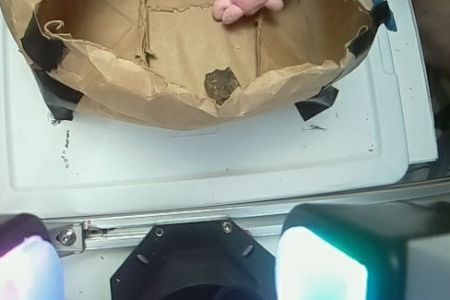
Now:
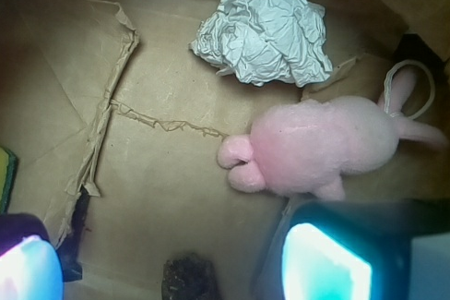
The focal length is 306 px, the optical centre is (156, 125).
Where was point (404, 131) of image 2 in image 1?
out of view
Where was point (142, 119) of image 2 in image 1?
[165, 10]
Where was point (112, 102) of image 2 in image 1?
[146, 5]
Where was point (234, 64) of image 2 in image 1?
out of view
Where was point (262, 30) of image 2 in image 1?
out of view
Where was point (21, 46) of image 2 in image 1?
out of view
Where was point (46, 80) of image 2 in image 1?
[103, 6]
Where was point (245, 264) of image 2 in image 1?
[249, 69]
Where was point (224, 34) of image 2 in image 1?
out of view
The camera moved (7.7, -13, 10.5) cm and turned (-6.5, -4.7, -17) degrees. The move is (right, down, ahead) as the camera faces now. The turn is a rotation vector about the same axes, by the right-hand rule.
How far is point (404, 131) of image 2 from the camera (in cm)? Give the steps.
Same point in image 1: out of view, so can't triangulate
Estimated depth ≈ 12.9 cm
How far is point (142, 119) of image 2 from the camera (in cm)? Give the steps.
Same point in image 1: (165, 10)
Lens distortion: small
With the camera's turn undone = (165, 10) rotated by (6.5, 4.7, 17) degrees = (232, -20)
Parallax in y = -20 - 119 = -139 px
Pixels from centre = -20 - 125 = -145 px
Depth = (focal length × move down - pixels from centre × move ahead) / parallax = (306 × (-13) - (-145) × 10.5) / (-139) = (-3978 - (-1522.5)) / (-139) = -2455.5 / (-139) = 17.7 cm
